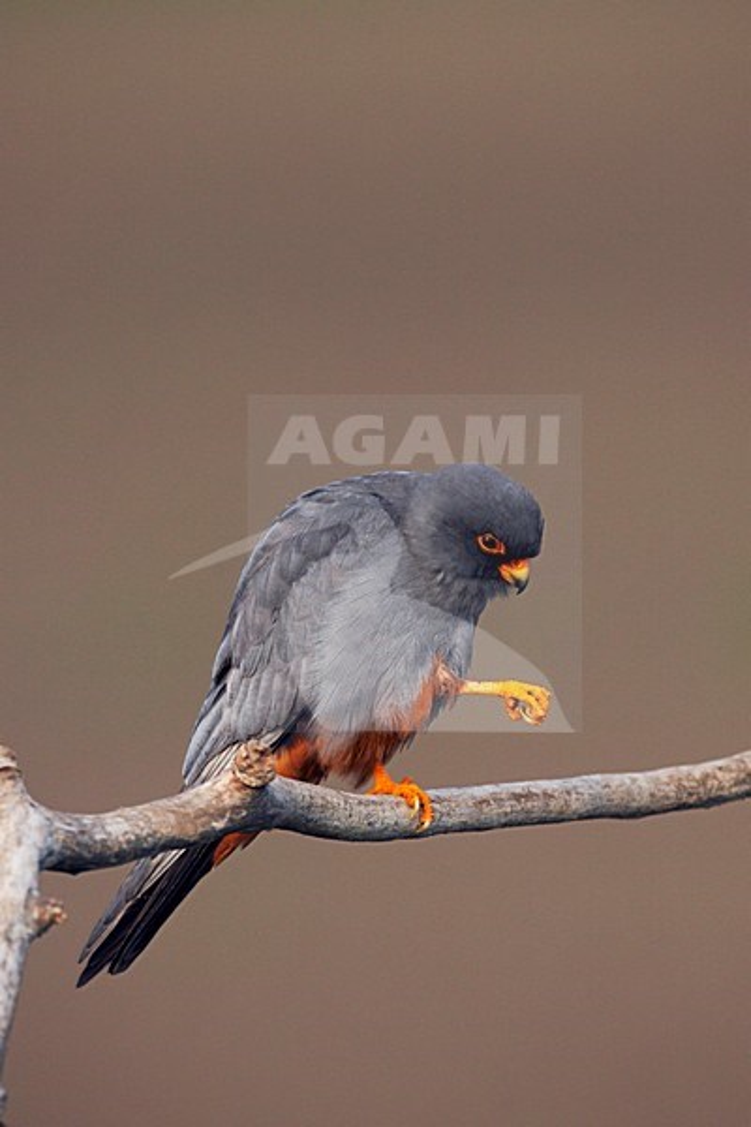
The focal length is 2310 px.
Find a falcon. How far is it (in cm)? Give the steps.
Location: (346, 652)
Edge pixels: (79, 983), (496, 472)
Span in pixels = √((496 - 79)² + (983 - 472)²) = 660 px
True span ≈ 28.0 cm
Distance from the camera = focal length × true span / span in pixels = 2310 × 28.0 / 660 = 98.0 cm
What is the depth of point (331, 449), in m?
1.038
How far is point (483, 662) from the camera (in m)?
1.026
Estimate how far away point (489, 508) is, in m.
0.940
